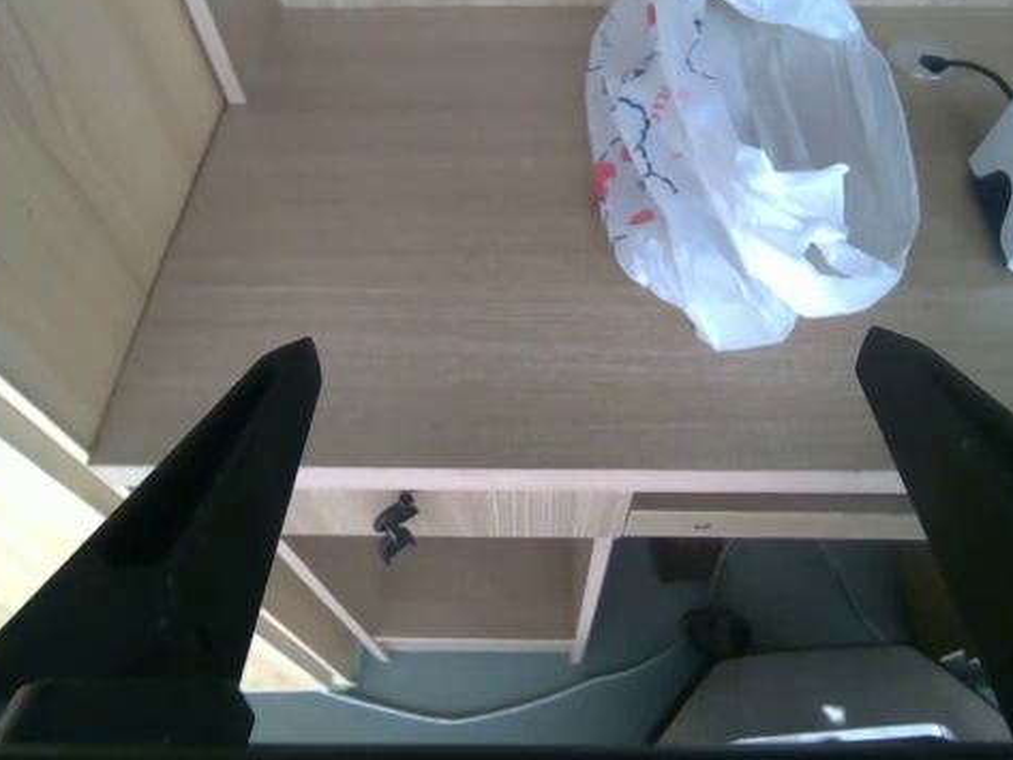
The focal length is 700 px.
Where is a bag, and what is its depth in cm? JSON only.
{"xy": [714, 146], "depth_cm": 36.6}
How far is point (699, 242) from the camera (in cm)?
39.9
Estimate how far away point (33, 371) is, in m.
0.340
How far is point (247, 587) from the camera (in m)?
0.098
